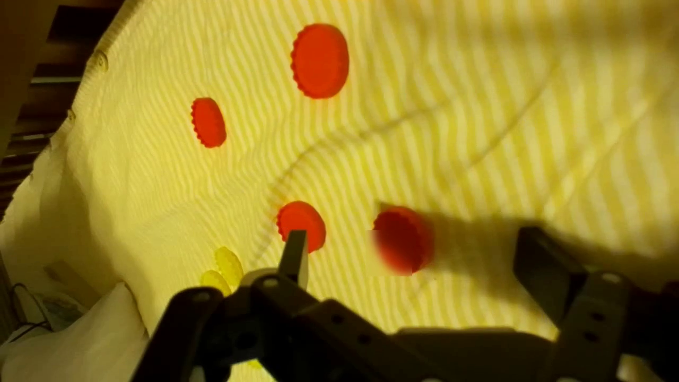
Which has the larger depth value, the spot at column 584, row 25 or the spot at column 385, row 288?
spot at column 385, row 288
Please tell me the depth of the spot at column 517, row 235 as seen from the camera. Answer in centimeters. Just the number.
14.6
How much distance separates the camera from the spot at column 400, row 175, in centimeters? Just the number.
17.3
